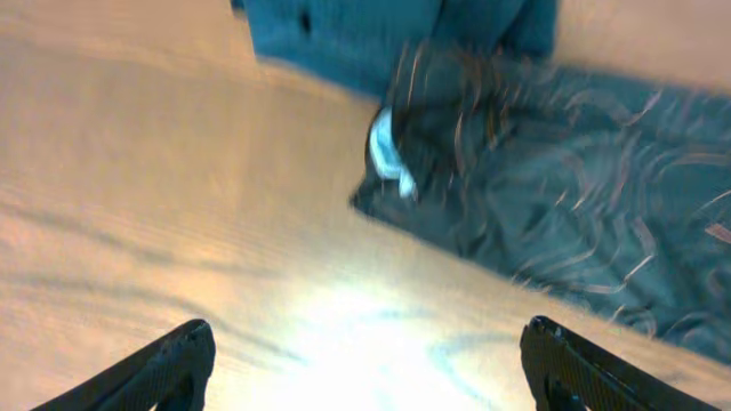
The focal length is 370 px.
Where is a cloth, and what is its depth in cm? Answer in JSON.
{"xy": [567, 160], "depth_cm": 33.5}
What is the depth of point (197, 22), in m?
0.396
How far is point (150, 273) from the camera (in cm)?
37.5
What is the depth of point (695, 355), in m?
0.314
